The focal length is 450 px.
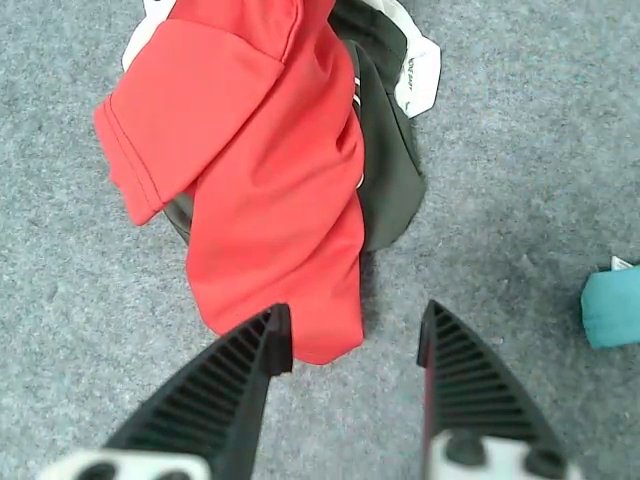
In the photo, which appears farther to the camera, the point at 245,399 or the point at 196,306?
the point at 196,306

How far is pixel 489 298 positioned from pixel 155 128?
21.2 cm

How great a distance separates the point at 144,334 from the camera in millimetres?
294

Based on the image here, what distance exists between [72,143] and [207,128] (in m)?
0.176

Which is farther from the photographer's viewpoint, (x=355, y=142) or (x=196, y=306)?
(x=196, y=306)

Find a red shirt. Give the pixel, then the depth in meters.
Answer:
(259, 169), 0.206 meters

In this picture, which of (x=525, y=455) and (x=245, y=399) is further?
(x=245, y=399)

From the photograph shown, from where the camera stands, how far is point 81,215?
313mm

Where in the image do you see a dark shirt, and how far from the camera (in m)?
[385,169], 0.267 m

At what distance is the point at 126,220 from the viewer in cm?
30.9

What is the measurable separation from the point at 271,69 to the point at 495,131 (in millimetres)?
173

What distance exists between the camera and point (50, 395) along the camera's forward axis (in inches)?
11.52

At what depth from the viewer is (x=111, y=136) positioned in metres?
0.233

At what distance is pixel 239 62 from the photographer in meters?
0.193

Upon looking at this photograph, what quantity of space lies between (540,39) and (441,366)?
28.6 cm

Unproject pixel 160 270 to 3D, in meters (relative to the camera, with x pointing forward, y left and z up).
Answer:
(0.300, 0.105, -0.019)

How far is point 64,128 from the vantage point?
1.065ft

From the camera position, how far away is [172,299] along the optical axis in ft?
0.971

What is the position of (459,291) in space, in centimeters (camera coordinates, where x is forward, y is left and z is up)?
(28.0, -8.7, -3.1)
